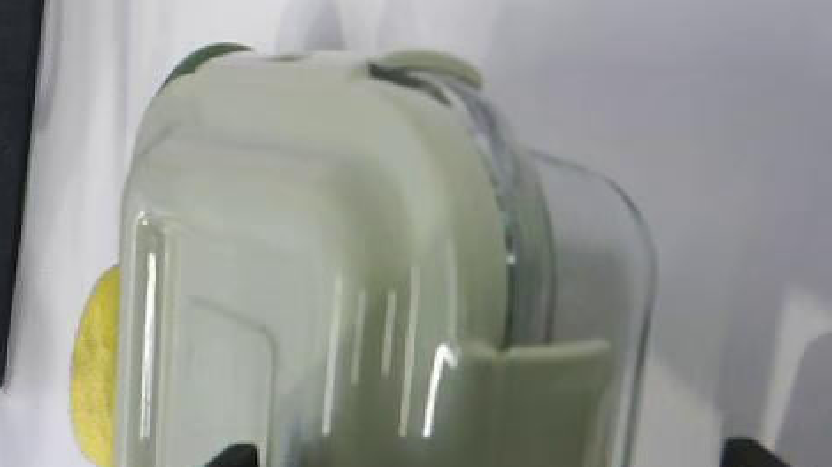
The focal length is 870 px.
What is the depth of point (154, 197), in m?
0.145
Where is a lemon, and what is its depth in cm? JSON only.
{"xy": [96, 372], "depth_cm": 23.2}
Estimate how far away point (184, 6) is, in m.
0.273
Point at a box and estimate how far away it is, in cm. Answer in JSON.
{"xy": [370, 372], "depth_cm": 10.1}
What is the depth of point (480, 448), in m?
0.099
